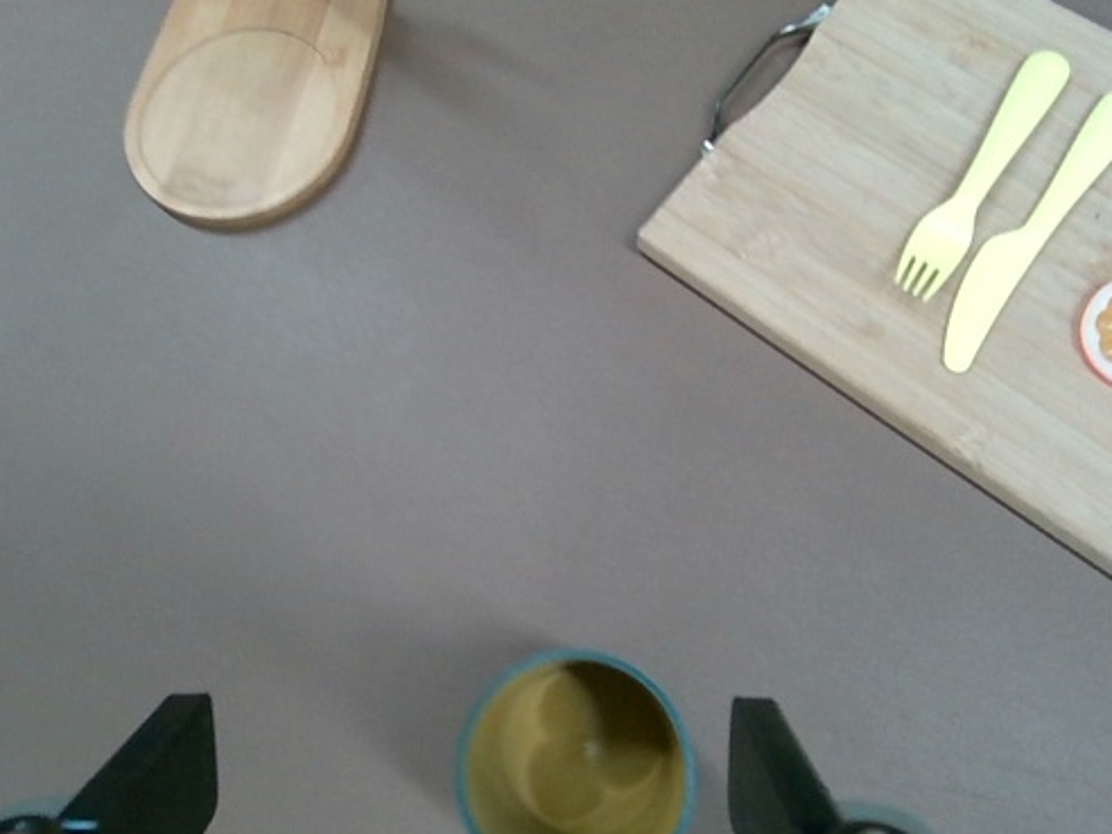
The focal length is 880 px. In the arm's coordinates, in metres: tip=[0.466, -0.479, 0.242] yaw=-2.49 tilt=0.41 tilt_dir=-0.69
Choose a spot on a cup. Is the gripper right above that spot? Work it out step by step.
Cup: pixel (577, 774)
Where the gripper would land: (560, 716)
Offset right in the image ≈ 0.006 m
Offset up in the image ≈ -0.023 m
Image right, in the arm's axes = (cos(yaw), sin(yaw)) = (cos(-2.49), sin(-2.49)) = (-0.795, -0.606)
Image up, in the arm's axes = (-sin(yaw), cos(yaw)) = (0.606, -0.795)
Move = offset right × image right + offset up × image up = 0.006 × (-0.795, -0.606) + (-0.023) × (0.606, -0.795) = (-0.019, 0.015) m
Target = tip + move = (0.466, -0.479) + (-0.019, 0.015) = (0.447, -0.464) m
Distance to move = √((-0.019)² + 0.015²) = 0.024 m
Lined up (within 0.02 m)? 0.024 ≥ 0.02, so no
